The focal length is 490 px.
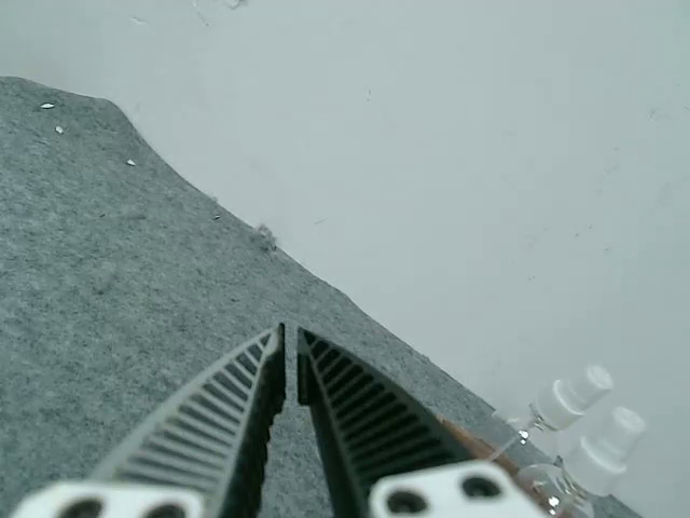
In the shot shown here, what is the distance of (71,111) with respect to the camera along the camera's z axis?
1.610 ft

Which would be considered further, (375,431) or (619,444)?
(619,444)

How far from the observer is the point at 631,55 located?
0.432m

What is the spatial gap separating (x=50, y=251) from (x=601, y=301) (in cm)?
49.1

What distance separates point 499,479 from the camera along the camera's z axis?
74mm

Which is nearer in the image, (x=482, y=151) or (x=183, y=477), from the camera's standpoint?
(x=183, y=477)

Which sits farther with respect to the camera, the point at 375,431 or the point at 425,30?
the point at 425,30

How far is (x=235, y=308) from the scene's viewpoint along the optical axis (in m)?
0.405

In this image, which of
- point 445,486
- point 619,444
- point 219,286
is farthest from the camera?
point 219,286

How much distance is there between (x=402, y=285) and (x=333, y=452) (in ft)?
1.557

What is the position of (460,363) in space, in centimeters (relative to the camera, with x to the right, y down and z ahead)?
(13.8, 11.6, 56.5)

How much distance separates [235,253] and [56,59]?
38.1 cm

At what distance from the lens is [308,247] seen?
1.920 ft

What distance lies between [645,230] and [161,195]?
46.8 centimetres

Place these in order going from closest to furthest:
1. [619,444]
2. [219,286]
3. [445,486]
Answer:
[445,486]
[619,444]
[219,286]

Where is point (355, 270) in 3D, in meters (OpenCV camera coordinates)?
(0.016, 0.009, 0.576)

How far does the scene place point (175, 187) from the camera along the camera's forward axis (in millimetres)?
507

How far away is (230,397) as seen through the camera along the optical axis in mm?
100

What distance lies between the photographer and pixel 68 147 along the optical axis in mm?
437

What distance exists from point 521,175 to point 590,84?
0.098m

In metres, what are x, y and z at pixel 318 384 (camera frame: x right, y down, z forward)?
(-0.005, 0.028, 0.111)

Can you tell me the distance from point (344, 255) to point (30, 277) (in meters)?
0.339

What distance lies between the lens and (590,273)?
1.616 feet
